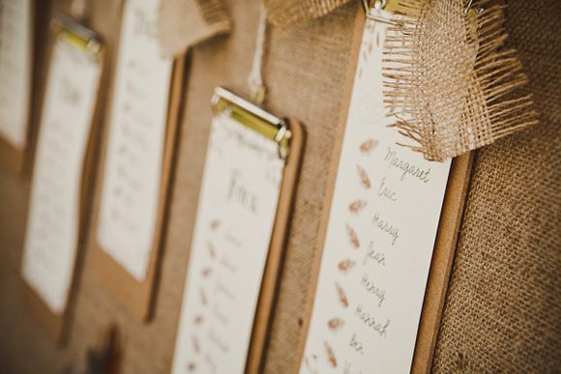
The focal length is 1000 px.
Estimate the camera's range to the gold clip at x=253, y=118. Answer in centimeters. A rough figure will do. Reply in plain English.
About 54 centimetres from the camera.

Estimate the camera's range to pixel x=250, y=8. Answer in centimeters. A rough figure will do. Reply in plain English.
About 55 centimetres from the camera.

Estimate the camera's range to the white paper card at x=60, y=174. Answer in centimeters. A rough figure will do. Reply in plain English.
About 72 centimetres from the camera.

